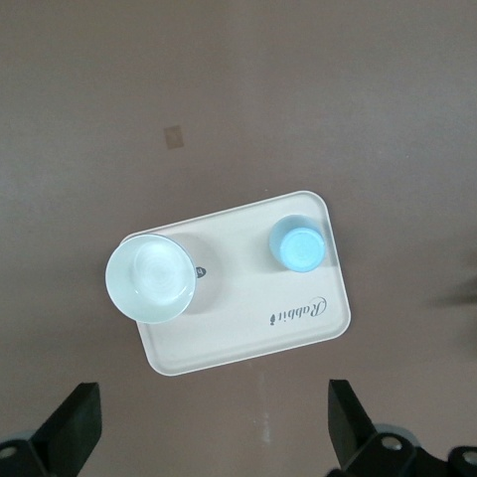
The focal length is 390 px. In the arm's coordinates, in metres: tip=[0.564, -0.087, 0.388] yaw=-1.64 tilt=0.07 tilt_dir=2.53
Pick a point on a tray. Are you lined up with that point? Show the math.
Tray: pixel (247, 343)
Going straight down, the gripper lands at: (243, 245)
Offset right in the picture ≈ 0.003 m
Offset up in the picture ≈ -0.146 m
Picture right, in the arm's axes = (cos(yaw), sin(yaw)) = (cos(-1.64), sin(-1.64)) = (-0.069, -0.998)
Picture up, in the arm's axes = (-sin(yaw), cos(yaw)) = (0.998, -0.069)
Move = offset right × picture right + offset up × picture up = 0.003 × (-0.069, -0.998) + (-0.146) × (0.998, -0.069) = (-0.146, 0.007) m
Goal = tip + move = (0.564, -0.087) + (-0.146, 0.007) = (0.418, -0.080) m
Distance to move = √((-0.146)² + 0.007²) = 0.146 m
Lined up (within 0.02 m)? 0.146 ≥ 0.02, so no
